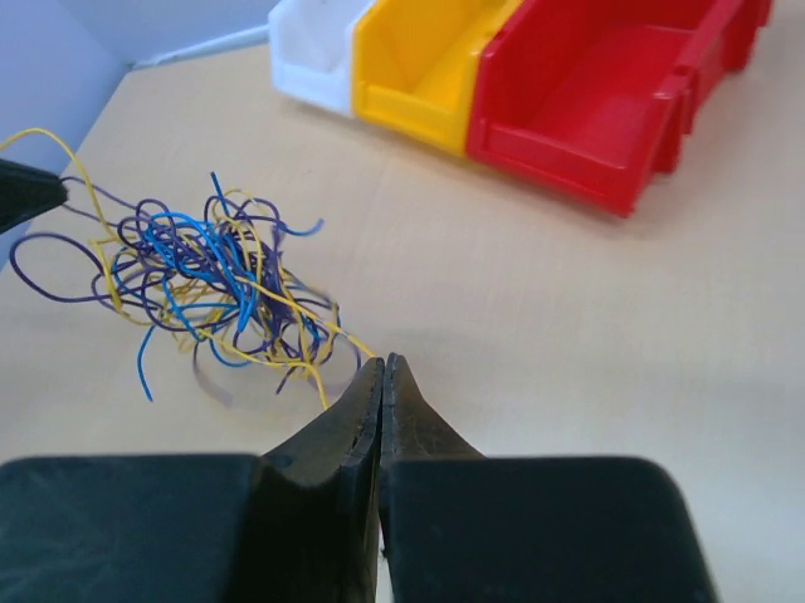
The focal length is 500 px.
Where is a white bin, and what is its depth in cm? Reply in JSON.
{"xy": [308, 30], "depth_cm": 46.6}
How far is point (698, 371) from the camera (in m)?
0.26
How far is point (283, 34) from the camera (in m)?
0.45
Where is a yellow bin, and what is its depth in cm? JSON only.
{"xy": [418, 47], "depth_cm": 41.5}
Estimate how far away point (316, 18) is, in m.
0.47
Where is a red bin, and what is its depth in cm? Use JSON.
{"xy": [594, 87], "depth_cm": 35.6}
